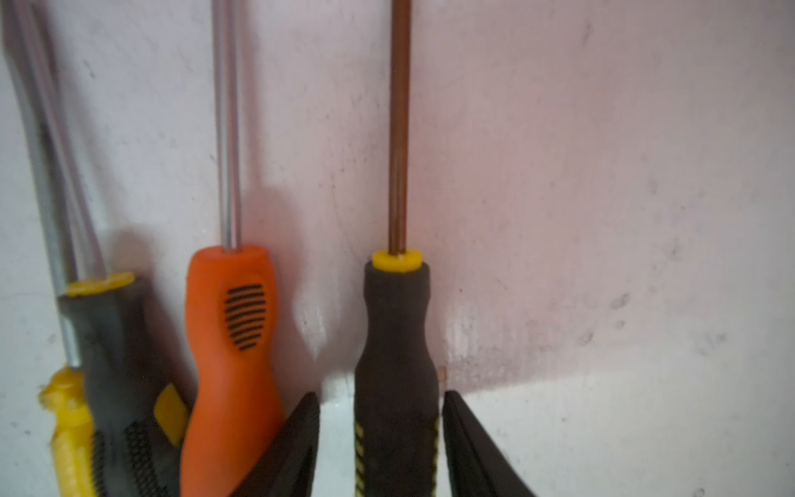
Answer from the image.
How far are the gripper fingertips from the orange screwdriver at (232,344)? 54 millimeters.
